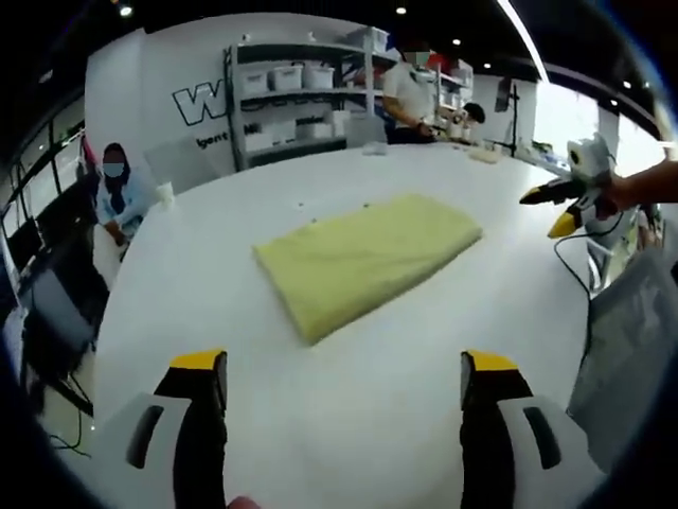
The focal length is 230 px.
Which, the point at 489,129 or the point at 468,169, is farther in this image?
the point at 489,129

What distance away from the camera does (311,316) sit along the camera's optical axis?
0.731 ft

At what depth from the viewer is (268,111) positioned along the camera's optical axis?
2.153m

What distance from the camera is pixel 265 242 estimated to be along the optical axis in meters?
0.375

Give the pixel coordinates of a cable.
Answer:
(571,271)

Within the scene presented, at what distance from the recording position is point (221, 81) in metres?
1.643

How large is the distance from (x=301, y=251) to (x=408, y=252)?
0.155 meters

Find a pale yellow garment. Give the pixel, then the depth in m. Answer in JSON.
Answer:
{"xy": [366, 259], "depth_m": 0.299}

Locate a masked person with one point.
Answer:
(117, 191)

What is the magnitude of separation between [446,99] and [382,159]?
11.745 ft

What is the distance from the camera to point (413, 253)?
0.988 feet

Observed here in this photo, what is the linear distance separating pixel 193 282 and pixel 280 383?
0.733ft

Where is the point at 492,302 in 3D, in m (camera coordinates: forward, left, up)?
(0.235, -0.188, -0.062)

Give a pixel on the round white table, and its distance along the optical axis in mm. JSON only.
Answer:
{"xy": [212, 297], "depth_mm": 267}

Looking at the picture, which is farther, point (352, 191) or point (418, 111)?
point (418, 111)

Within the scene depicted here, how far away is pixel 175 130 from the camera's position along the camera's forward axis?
1.608 m

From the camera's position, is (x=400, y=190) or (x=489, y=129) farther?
(x=489, y=129)

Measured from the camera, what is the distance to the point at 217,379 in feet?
0.237

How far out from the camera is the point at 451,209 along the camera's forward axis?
408 mm

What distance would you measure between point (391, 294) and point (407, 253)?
0.240 feet

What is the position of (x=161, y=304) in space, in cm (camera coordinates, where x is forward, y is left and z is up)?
(25.0, 27.3, -7.6)
